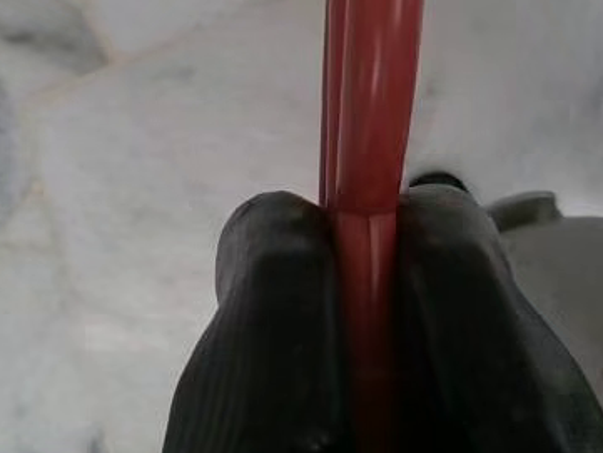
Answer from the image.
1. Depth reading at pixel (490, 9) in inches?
23.3 inches
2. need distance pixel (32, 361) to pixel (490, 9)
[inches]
21.7 inches
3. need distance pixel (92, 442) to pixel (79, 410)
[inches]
1.4 inches
